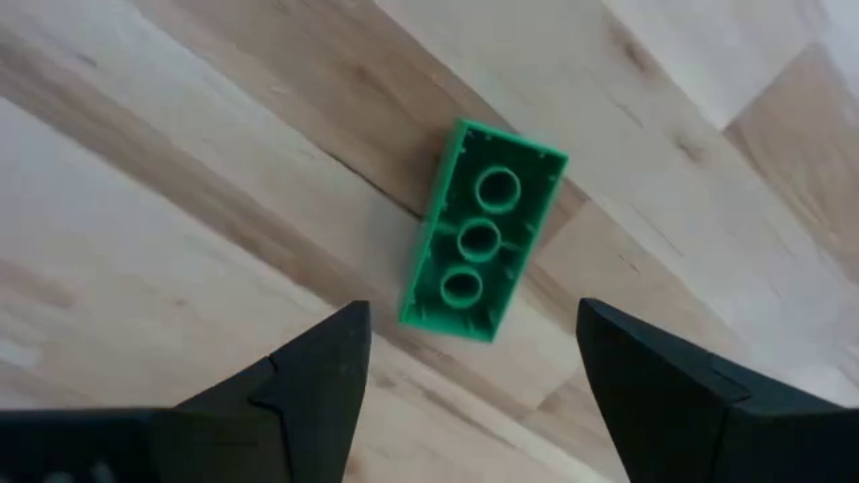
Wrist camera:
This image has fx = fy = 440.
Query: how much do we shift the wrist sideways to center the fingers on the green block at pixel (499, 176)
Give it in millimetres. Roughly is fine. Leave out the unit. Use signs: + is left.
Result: -7
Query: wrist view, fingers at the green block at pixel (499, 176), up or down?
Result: up
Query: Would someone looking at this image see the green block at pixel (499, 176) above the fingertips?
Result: yes
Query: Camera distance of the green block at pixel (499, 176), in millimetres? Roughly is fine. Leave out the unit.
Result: 123
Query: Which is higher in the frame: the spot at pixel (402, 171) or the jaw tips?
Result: the spot at pixel (402, 171)
